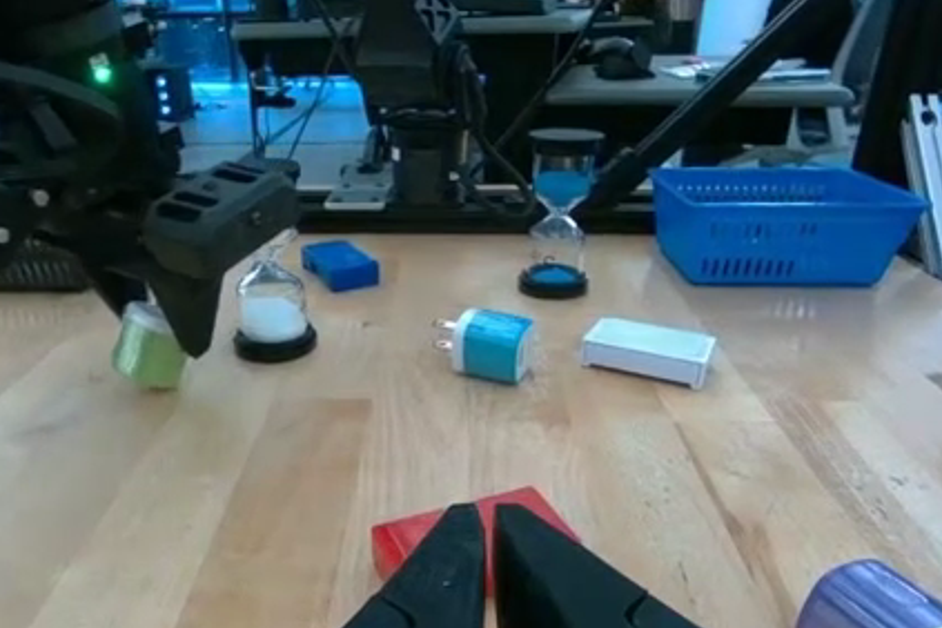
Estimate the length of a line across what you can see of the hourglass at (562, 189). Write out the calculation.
Real size: about 10.0 cm
Edges: (554, 296), (567, 130)
Apparent size = sqrt((567 - 554)^2 + (296 - 130)^2) = 167 px
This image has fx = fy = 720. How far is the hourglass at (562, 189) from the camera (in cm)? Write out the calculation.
Distance from the camera = focal length * real size / apparent size = 720 * 10.0 / 167 = 43.1 cm
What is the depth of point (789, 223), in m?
0.449
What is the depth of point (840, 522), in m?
0.264
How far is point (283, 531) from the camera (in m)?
0.265
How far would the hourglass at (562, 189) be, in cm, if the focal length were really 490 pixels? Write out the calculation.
Distance from the camera = focal length * real size / apparent size = 490 * 10.0 / 167 = 29.3 cm
